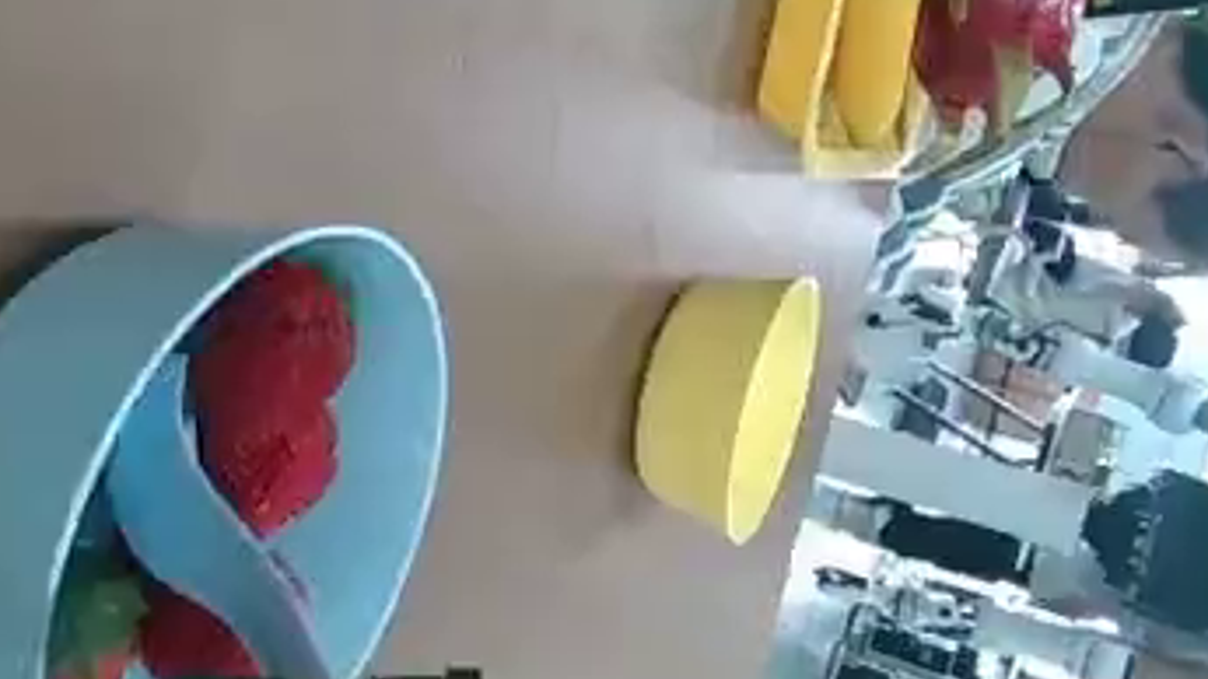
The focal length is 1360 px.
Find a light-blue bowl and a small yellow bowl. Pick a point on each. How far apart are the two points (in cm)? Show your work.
Light-blue bowl: pixel (36, 400), depth ≈ 20.8 cm
Small yellow bowl: pixel (737, 341), depth ≈ 53.8 cm
Gap across the image ≈ 18.7 cm
Depth gap = 53.8 − 20.8 = 33.0 cm
Straight-line distance = √(gap across the image² + depth gap²) = √(18.7² + 33.0²) = 37.9 cm
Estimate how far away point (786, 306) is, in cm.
59.7
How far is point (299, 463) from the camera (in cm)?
25.9
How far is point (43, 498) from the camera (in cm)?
19.8
